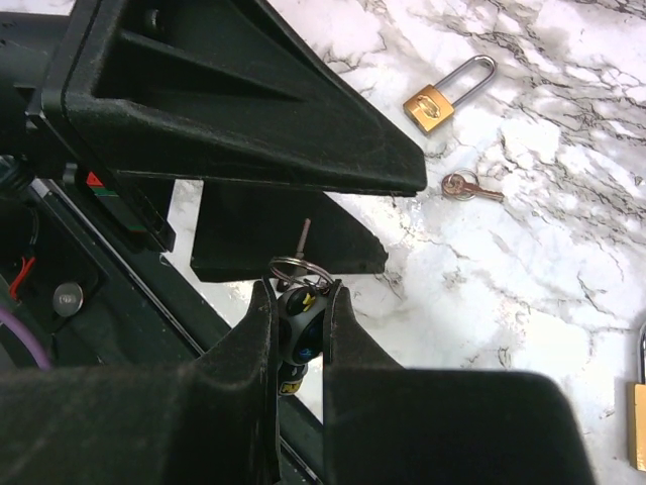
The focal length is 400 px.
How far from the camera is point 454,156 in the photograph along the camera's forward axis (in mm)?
296

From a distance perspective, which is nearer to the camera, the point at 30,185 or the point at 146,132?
the point at 146,132

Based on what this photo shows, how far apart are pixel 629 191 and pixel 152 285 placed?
1.204 ft

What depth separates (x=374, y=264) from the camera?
0.162 meters

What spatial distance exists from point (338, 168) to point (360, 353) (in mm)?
43

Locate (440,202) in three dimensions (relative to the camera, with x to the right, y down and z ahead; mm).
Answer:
(85, -31, 293)

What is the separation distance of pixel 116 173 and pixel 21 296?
0.344 m

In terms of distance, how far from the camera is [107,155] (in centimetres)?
9.1

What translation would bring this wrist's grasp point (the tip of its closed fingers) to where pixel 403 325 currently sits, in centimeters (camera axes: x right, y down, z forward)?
(6.2, 3.9, 13.6)

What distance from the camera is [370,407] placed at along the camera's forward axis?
3.2 centimetres

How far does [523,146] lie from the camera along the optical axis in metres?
0.287

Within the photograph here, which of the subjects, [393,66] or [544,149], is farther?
[393,66]

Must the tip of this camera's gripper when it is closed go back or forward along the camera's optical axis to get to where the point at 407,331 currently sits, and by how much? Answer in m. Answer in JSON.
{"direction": "forward", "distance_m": 0.135}

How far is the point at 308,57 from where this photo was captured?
10.7cm

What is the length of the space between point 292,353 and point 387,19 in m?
0.310

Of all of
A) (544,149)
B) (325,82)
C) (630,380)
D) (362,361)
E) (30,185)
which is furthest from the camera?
(30,185)

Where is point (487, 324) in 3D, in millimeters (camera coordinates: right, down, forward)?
(112, 56, 274)

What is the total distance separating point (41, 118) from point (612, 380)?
0.321 metres

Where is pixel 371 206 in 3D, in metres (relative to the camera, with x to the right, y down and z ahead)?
(0.035, -0.029, 0.303)

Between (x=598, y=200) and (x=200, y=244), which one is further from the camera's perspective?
(x=598, y=200)

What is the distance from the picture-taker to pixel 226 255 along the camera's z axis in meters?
0.159

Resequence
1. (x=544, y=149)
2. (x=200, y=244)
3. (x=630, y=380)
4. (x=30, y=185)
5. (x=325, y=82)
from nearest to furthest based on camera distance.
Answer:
1. (x=325, y=82)
2. (x=200, y=244)
3. (x=630, y=380)
4. (x=544, y=149)
5. (x=30, y=185)

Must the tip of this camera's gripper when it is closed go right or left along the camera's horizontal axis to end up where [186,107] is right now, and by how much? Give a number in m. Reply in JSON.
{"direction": "left", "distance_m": 0.029}

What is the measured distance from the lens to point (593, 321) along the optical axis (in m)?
0.260

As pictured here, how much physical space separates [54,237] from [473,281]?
359mm

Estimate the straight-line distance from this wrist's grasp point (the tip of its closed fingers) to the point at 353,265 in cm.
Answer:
2.3

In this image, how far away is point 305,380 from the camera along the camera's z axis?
11.61 inches
